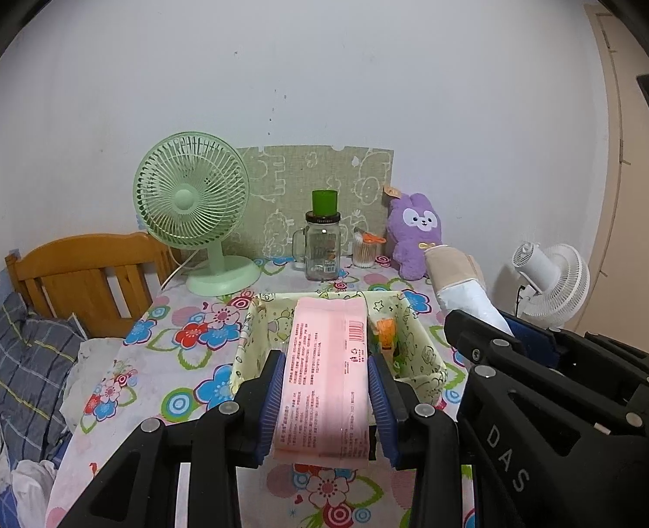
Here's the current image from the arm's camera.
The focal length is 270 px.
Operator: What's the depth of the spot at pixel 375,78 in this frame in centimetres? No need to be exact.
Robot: Around 53 cm
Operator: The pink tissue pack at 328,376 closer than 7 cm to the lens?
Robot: No
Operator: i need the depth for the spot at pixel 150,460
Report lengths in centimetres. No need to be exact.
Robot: Around 4 cm
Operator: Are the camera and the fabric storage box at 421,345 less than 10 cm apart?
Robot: No
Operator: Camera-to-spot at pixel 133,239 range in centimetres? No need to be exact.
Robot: Around 58 cm
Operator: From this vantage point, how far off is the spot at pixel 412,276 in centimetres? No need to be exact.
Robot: Around 57 cm
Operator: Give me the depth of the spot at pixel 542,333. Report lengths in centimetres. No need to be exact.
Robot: Around 9 cm
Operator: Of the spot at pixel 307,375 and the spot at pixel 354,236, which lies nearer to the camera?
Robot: The spot at pixel 307,375
